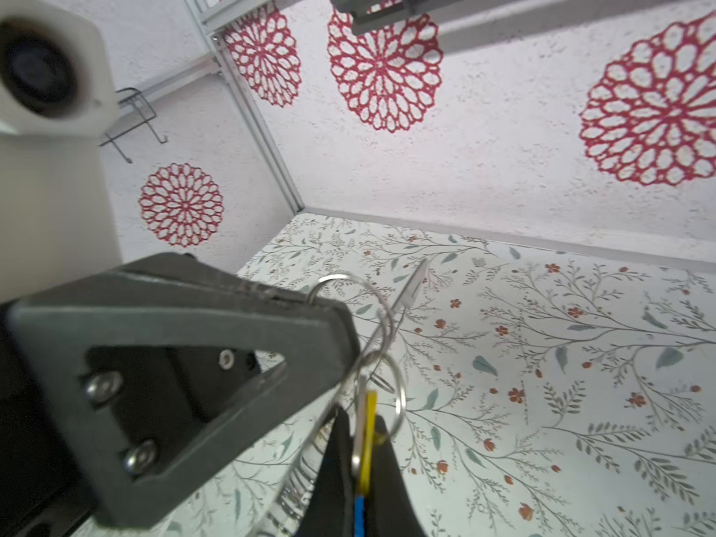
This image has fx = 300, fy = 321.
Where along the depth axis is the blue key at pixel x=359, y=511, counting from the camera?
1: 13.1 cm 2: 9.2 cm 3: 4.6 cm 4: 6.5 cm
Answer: 4
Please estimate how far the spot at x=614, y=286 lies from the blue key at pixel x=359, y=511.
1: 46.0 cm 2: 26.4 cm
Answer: 1
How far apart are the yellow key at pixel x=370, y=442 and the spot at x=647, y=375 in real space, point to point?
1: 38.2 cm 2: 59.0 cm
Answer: 1
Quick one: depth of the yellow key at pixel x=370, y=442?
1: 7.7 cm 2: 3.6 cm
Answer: 1
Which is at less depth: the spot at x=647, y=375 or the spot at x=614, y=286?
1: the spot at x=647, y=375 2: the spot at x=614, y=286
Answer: 1
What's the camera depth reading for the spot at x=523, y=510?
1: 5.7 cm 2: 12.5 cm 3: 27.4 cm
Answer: 3
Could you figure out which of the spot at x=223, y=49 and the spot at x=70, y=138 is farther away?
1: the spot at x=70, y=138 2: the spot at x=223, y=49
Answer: 2
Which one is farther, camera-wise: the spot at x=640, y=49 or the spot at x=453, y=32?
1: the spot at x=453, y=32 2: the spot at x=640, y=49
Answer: 1
